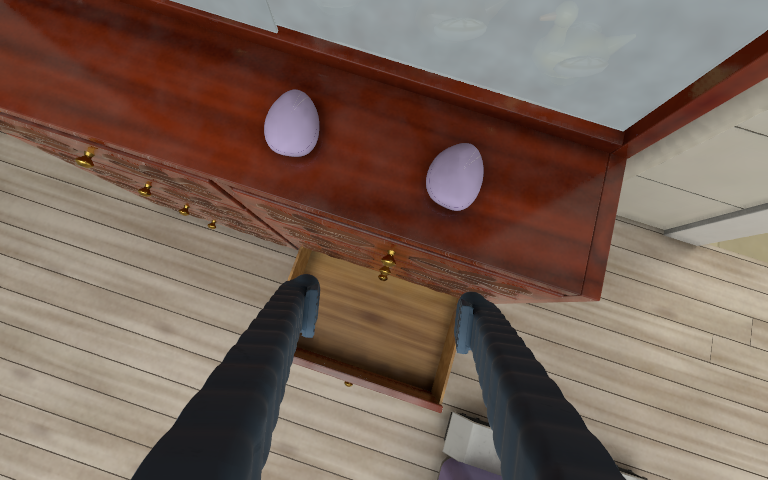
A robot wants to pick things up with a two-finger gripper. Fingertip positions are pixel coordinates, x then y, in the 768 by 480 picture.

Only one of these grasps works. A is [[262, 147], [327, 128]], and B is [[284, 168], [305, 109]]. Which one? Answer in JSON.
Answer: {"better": "A", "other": "finger_hits_object"}

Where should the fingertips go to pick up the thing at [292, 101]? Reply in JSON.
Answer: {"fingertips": [[260, 129], [328, 129]]}

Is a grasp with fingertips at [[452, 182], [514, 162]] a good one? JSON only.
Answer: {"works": false, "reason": "finger_hits_object"}

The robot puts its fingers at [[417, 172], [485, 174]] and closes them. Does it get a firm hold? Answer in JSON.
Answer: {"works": true}

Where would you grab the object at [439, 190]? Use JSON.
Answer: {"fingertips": [[423, 163], [483, 199]]}

